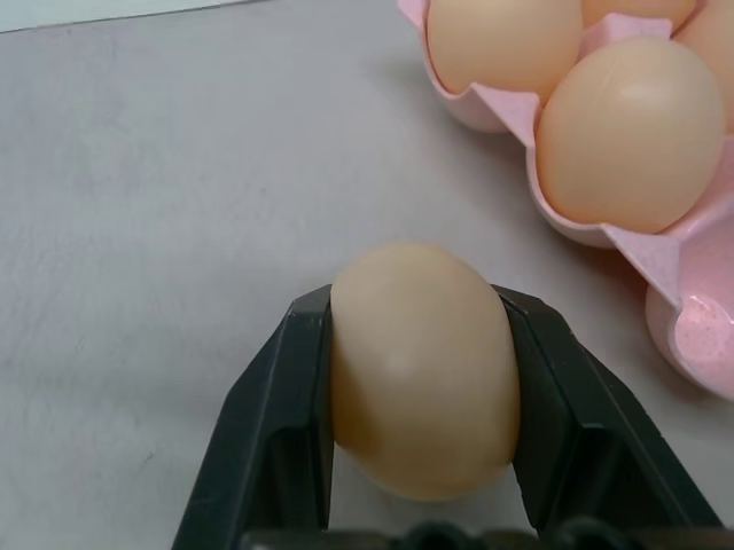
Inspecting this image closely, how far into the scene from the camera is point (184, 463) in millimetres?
97

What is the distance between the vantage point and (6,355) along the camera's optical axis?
10.6 centimetres

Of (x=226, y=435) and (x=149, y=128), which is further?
(x=149, y=128)

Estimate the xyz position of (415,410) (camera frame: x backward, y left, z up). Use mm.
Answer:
(-70, -8, -21)

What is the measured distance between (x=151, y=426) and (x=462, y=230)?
93 mm

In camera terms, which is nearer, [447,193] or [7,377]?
[7,377]

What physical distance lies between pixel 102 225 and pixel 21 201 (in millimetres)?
25

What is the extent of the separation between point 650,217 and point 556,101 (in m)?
0.035

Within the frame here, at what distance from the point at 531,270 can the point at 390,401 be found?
0.071m

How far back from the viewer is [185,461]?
97 mm

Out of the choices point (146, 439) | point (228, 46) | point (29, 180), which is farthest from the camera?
point (228, 46)

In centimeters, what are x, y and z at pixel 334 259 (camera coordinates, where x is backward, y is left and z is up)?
(-12.2, 0.9, 0.5)

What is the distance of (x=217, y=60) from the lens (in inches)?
6.04

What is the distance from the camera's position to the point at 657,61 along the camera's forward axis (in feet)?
0.317

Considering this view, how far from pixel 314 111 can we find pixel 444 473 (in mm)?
116

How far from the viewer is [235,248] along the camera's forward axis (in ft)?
0.400

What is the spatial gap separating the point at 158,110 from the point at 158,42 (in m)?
0.032

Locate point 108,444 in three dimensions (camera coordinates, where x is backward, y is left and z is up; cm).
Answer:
(-9.9, 5.7, -3.7)

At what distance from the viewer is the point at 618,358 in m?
0.114

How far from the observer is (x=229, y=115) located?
0.143 metres

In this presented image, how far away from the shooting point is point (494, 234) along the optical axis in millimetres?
129

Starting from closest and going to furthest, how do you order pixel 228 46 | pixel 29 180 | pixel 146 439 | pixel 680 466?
1. pixel 680 466
2. pixel 146 439
3. pixel 29 180
4. pixel 228 46
